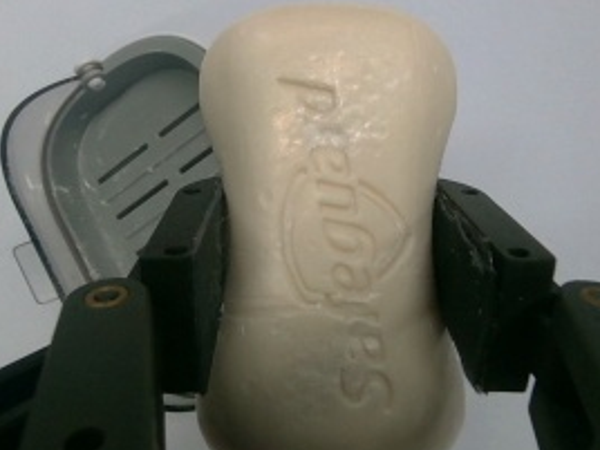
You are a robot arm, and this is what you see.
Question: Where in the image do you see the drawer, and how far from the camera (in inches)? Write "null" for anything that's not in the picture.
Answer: null

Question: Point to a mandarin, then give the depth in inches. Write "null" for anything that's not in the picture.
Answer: null

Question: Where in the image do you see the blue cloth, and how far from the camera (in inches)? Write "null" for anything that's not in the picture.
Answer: null

